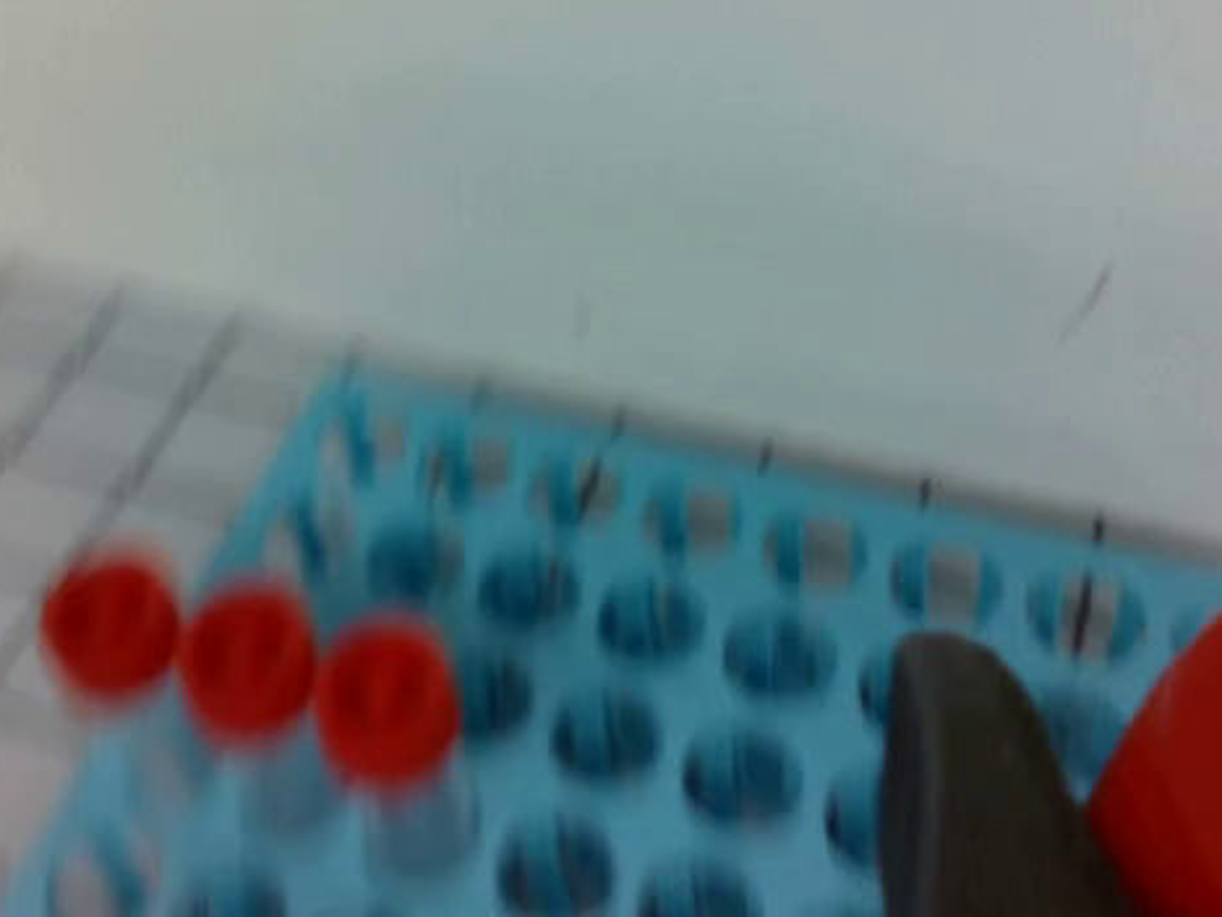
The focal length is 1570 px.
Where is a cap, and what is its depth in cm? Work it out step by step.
Pixel: (387, 706)
Edge pixels: (387, 620), (387, 787)
Size in the image = 787 − 620 = 167 px
Real size ≈ 3.3 cm
Depth = focal length × real size / size in the image = 1570 × 3.3 / 167 = 31.0 cm
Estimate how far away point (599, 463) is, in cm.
42.9
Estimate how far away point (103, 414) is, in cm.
50.1
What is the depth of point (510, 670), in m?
0.382
